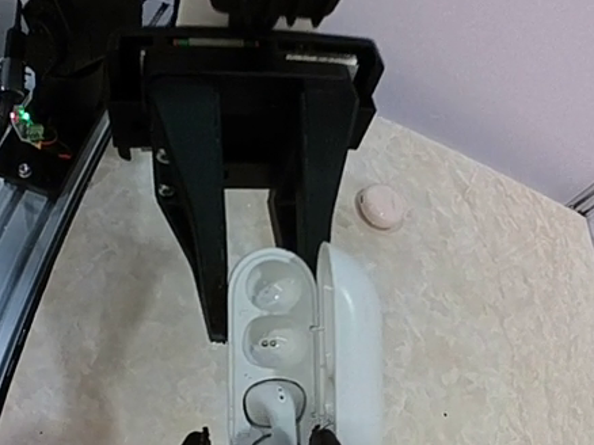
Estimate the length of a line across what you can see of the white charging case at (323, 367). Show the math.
True size ~ 3.7 cm
Edges: (229, 367), (381, 367)
Size in pixels = 381 - 229 = 152 px
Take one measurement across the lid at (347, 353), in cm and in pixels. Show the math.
True size ~ 1.5 cm
Edges: (318, 354), (381, 353)
Size in pixels = sqrt((381 - 318)**2 + (354 - 353)**2) = 63 px
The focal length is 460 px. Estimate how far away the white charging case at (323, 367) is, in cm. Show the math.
Distance from the camera = focal length * true size / size in pixels = 460 * 3.7 / 152 = 11.2 cm
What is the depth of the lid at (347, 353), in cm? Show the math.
Distance from the camera = focal length * true size / size in pixels = 460 * 1.5 / 63 = 11.0 cm
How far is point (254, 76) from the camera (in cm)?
14.5
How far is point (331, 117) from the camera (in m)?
0.143
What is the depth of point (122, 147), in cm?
18.4
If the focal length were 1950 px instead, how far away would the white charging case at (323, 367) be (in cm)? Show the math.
Distance from the camera = focal length * true size / size in pixels = 1950 * 3.7 / 152 = 47.5 cm
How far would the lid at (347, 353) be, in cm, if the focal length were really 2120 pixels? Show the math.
Distance from the camera = focal length * true size / size in pixels = 2120 * 1.5 / 63 = 50.5 cm
